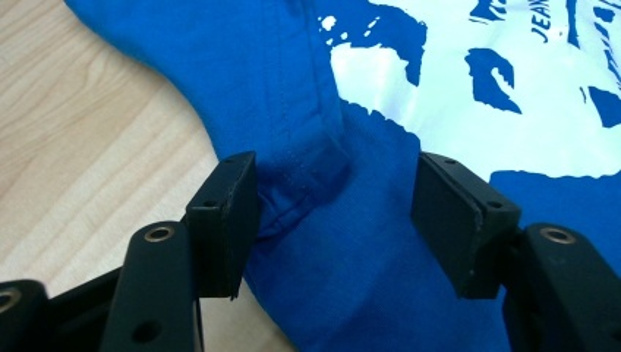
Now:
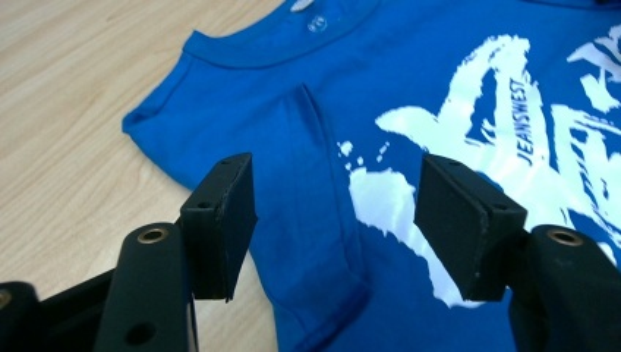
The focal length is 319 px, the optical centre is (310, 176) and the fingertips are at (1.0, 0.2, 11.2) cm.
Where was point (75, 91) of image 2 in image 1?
out of view
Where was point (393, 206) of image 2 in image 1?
[379, 83]
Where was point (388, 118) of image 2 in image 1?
out of view
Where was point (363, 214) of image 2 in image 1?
[346, 92]
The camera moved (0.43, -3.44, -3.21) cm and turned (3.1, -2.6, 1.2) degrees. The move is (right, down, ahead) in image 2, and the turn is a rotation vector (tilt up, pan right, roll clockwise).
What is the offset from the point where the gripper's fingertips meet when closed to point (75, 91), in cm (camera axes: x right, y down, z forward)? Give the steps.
In image 1: out of view, so can't triangulate
Estimated depth ≈ 21.2 cm
Right of the camera ≈ -15.8 cm
Down from the camera ≈ -5.7 cm
From the fingertips = (right, down, depth) - fingertips = (-15.8, -5.7, 21.2) - (1.0, 0.2, 11.2) = (-16.8, -5.9, 10.0) cm
If I closed now, would that point be between the fingertips? no
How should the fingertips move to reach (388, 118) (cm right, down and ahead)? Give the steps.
In image 1: out of view, so can't triangulate
Estimated depth ≈ 17.4 cm
Right of the camera = (x - centre x) × depth / focal length = (388 - 310) × 17.4 / 319 = 4.3 cm
Down from the camera = (y - centre y) × depth / focal length = (118 - 176) × 17.4 / 319 = -3.2 cm
From the fingertips = (right, down, depth) - fingertips = (4.3, -3.2, 17.4) - (1.0, 0.2, 11.2) = (3.3, -3.4, 6.2) cm
If I closed now, would that point be between the fingertips? no
